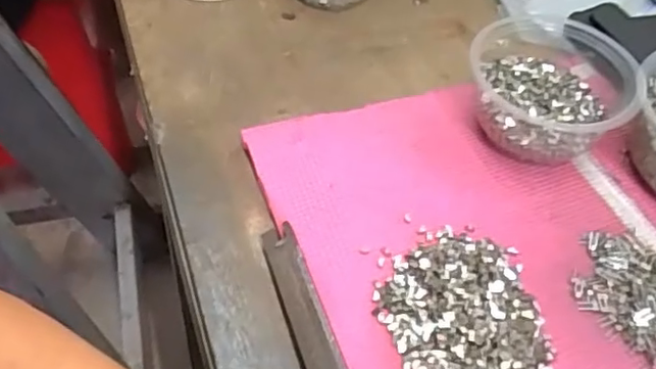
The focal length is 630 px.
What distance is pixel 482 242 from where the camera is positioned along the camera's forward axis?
1.322 ft

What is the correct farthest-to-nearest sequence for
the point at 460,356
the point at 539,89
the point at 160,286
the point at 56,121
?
the point at 160,286, the point at 56,121, the point at 539,89, the point at 460,356

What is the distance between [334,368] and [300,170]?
0.14 meters

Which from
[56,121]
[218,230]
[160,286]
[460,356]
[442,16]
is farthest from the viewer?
[160,286]

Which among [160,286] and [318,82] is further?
[160,286]

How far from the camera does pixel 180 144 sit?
0.46 m

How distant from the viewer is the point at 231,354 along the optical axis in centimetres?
36.8

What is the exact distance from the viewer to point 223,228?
415mm

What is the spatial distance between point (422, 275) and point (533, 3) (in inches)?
12.88

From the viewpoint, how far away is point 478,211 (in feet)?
1.40

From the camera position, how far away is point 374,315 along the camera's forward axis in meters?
0.38

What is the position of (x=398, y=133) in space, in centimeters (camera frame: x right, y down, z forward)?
(5.1, -3.8, 46.0)

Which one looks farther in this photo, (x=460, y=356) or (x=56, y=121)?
(x=56, y=121)

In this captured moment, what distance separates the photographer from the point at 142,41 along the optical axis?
1.695ft

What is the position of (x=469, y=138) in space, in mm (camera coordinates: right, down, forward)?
(104, -35, 467)

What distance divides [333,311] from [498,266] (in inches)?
4.09

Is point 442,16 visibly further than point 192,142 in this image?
Yes

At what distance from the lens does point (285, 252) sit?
0.39m

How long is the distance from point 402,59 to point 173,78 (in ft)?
0.63

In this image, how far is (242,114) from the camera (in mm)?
484

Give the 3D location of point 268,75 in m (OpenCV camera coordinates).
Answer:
(-0.048, -0.090, 0.510)

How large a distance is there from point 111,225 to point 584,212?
2.754 feet

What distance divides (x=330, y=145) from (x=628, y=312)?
0.700 feet
